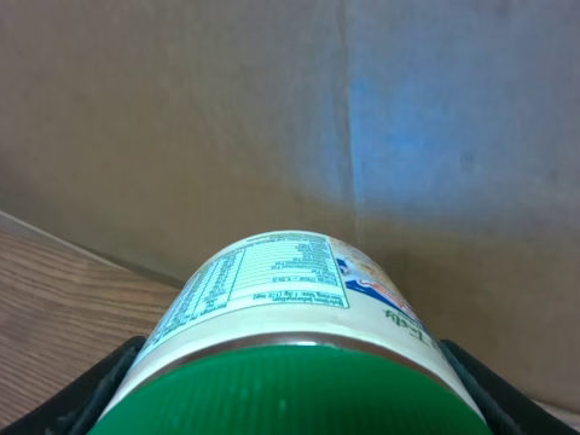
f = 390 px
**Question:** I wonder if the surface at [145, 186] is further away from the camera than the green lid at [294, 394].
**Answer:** yes

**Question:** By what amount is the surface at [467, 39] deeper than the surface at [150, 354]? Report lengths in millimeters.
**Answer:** about 46 mm

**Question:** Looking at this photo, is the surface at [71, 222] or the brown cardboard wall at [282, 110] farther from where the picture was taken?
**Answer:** the surface at [71, 222]

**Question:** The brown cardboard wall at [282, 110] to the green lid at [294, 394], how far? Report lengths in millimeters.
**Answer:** about 136 mm

